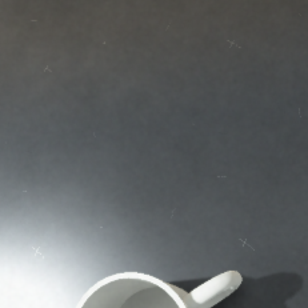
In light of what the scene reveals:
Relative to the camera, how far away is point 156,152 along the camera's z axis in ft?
1.340

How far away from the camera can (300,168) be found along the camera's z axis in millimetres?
379

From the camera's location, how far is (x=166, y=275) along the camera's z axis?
375 mm

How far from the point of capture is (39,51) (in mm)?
466
